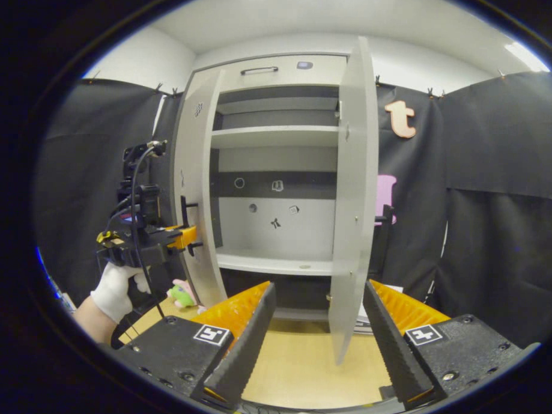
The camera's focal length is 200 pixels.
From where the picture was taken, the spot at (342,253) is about 14in away.
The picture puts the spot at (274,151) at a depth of 32in.
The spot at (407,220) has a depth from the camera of 36in.
